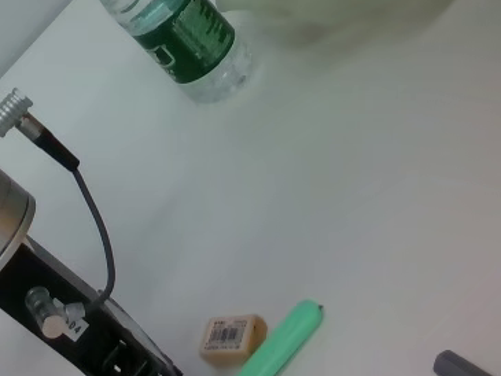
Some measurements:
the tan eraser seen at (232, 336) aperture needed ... 3 centimeters
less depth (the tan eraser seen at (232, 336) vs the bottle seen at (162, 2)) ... The tan eraser
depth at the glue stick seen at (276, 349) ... 41 centimeters
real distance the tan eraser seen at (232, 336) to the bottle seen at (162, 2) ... 24 centimeters
